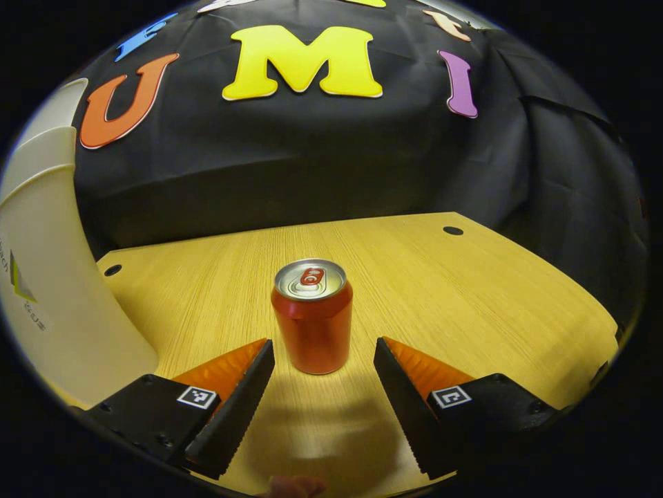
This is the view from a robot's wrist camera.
Quick check: width of the red pop can in inches? Reply in plain English.
Maybe 2.2 in.
